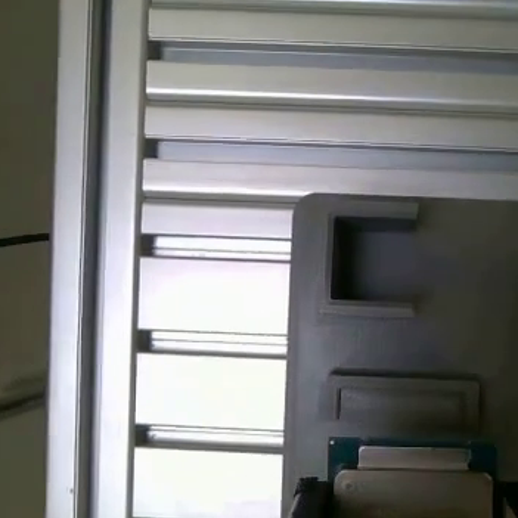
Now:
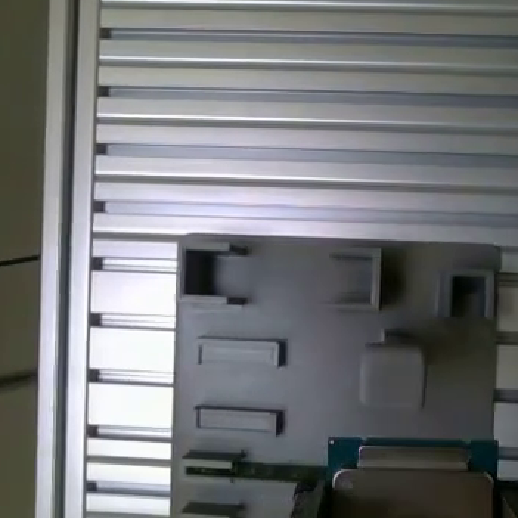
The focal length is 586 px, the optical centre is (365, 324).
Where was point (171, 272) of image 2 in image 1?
[283, 260]
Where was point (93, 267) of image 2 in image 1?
[141, 252]
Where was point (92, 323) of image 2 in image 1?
[140, 348]
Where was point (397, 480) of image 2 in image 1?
moved
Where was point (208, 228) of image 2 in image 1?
[343, 186]
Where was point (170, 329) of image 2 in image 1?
[275, 358]
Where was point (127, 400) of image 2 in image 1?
[201, 477]
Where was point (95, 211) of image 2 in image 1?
[145, 157]
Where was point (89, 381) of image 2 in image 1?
[135, 445]
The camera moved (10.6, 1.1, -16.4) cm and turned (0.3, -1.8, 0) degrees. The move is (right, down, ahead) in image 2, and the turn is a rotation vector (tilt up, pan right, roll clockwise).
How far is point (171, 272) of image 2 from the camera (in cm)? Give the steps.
In image 1: (283, 260)
Lens distortion: small
Without the rotation = (283, 260) rotated by (-0.3, 1.8, 0) degrees = (302, 263)
Parallax in x = 302 − 171 = 131 px
Pixels from centre = 302 − 365 = -63 px
Depth = (focal length × move right − pixels from centre × move ahead) ÷ parallax = (586 × 10.6 − (-63) × (-16.4)) ÷ 131 = (6211.6 − 1033.2) ÷ 131 = 5178.4 ÷ 131 = 39.5 cm
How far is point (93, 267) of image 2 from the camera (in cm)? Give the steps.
In image 1: (141, 252)
Lens distortion: small
Without the rotation = (141, 252) rotated by (-0.3, 1.8, 0) degrees = (162, 256)
Parallax in x = 162 − 93 = 69 px
Pixels from centre = 162 − 365 = -203 px
Depth = (focal length × move right − pixels from centre × move ahead) ÷ parallax = (586 × 10.6 − (-203) × (-16.4)) ÷ 69 = (6211.6 − 3329.2) ÷ 69 = 2882.4 ÷ 69 = 41.8 cm
